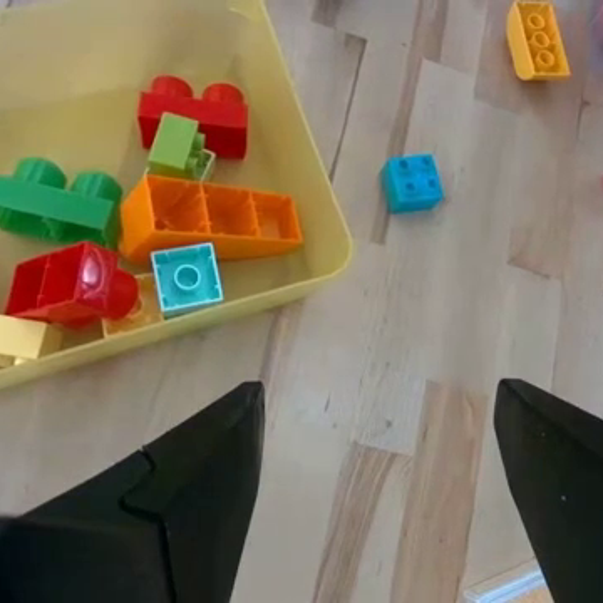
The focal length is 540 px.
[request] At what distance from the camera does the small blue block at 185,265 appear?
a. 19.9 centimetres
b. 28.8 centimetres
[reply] b.
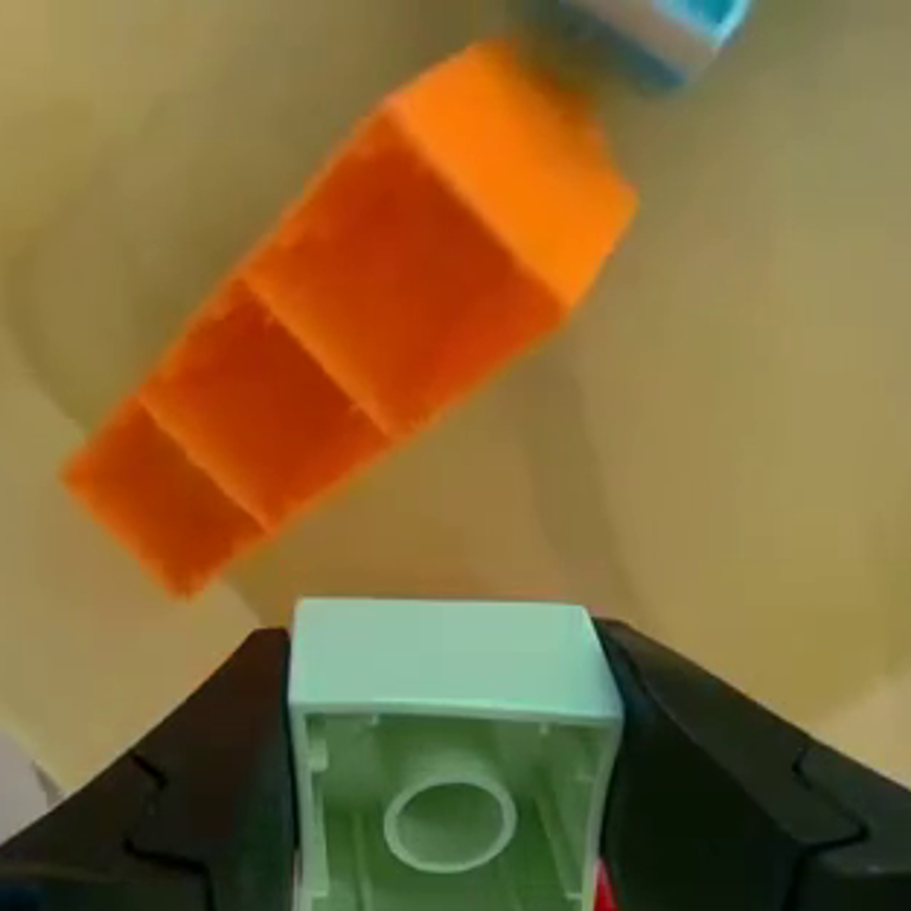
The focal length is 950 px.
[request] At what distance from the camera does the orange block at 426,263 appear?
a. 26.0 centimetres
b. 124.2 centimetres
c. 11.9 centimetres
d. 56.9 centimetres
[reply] c.
